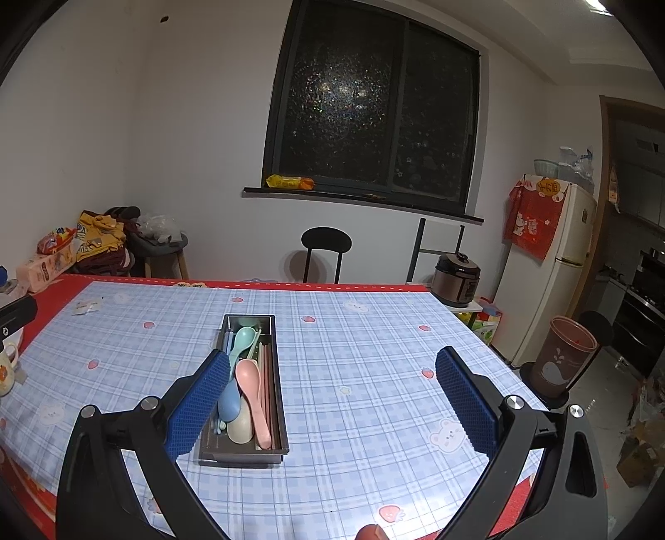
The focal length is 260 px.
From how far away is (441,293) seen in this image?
1.37m

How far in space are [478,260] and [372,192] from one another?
3.253 feet

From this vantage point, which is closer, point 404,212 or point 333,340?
point 333,340

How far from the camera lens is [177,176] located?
3.646 feet

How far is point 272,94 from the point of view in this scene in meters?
1.07

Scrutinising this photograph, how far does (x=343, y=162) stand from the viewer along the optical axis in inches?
54.86

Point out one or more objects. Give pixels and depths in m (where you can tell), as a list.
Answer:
- metal tray (245, 450)
- pink spoon (251, 394): 0.314 m
- desk (374, 353): 0.463 m

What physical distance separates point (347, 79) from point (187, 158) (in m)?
1.01

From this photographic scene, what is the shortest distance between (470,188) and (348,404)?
5.905ft

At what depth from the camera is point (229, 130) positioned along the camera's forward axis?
109.3 cm

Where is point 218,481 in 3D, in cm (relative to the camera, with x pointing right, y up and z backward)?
(-12.7, -23.2, -19.8)

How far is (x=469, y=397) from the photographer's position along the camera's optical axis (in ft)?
0.24

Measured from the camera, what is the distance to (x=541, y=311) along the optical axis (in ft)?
4.13

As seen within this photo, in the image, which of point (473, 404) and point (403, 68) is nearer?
point (473, 404)

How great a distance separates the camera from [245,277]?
1420 mm

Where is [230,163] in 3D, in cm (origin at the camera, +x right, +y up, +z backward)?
(-51.9, 58.4, -116.5)

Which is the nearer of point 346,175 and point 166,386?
point 166,386

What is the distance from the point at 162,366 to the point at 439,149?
1.84 m
